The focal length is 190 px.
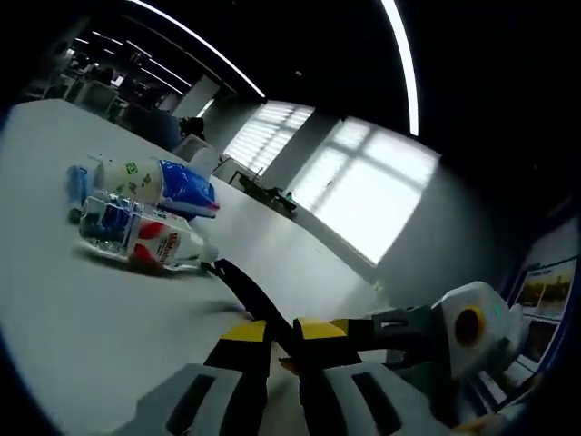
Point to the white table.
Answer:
(82, 318)

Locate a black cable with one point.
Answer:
[238,282]

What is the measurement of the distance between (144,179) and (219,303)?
178mm

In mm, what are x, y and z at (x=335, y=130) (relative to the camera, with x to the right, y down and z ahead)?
(804, -1680, 2840)

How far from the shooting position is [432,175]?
1.87 metres

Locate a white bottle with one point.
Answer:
(123, 176)

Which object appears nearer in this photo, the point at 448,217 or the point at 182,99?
the point at 448,217

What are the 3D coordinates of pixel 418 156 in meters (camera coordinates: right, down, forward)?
(1.771, -1.004, 2.023)

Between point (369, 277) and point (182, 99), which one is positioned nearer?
point (369, 277)

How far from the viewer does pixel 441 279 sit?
1.57 m

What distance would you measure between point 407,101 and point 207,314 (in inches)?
96.46

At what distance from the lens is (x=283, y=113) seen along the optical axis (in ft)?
12.07

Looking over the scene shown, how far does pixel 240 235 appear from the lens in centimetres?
46.9

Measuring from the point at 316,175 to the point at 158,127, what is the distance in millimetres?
2217

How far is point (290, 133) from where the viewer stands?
338.5cm

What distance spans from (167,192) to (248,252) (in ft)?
0.72

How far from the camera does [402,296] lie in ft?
5.79

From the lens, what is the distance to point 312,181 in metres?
2.80

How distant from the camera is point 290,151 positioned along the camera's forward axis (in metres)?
3.19

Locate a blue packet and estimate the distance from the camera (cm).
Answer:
(186,187), 25.9 cm
